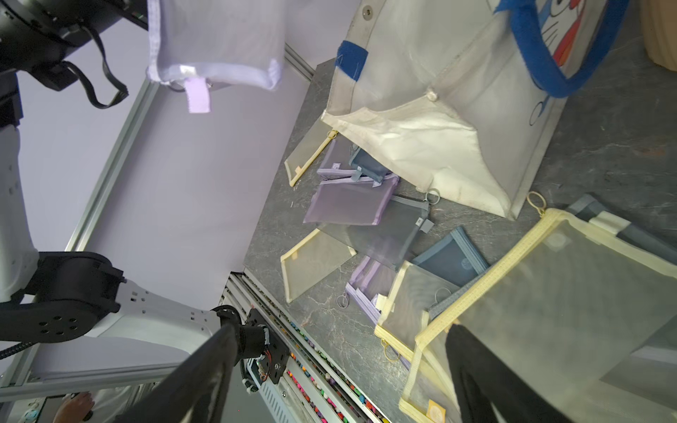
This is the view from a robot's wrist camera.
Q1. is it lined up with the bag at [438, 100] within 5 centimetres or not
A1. No.

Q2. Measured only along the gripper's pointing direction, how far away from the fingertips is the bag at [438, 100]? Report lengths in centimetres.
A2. Still 11.9 centimetres.

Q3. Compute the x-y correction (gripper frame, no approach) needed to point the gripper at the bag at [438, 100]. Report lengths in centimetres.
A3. Move the gripper 6.8 centimetres right and 7.5 centimetres up.

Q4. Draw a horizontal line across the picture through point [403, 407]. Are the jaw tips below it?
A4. No.

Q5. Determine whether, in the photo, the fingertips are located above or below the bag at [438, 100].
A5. The fingertips appear below the bag at [438, 100] in the photo.

